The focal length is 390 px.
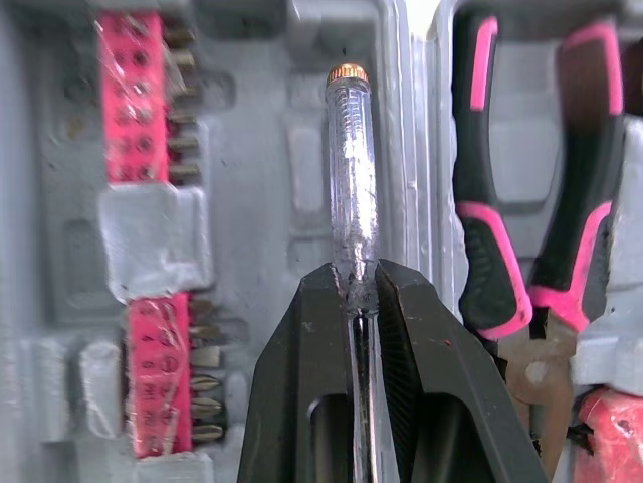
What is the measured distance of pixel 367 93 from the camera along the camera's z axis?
11.1 cm

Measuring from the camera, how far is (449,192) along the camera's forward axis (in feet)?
0.381

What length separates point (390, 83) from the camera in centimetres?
11.2

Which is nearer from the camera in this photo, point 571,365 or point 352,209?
point 352,209

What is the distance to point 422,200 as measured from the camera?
0.374 ft

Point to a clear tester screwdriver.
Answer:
(349, 171)

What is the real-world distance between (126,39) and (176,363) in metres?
0.091

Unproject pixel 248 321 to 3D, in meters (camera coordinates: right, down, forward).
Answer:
(-0.023, 0.024, 0.121)

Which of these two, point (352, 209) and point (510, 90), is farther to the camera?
point (510, 90)

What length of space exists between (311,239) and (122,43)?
7.5 centimetres

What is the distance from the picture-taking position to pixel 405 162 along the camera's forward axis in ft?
0.370

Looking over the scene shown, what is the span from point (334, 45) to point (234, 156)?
0.044 m

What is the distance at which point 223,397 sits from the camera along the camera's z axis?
119mm

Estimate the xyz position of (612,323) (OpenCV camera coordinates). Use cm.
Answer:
(9.6, 2.7, 12.9)

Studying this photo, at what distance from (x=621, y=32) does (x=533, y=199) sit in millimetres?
60

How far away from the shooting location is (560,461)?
13.2cm

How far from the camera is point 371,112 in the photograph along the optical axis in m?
0.115
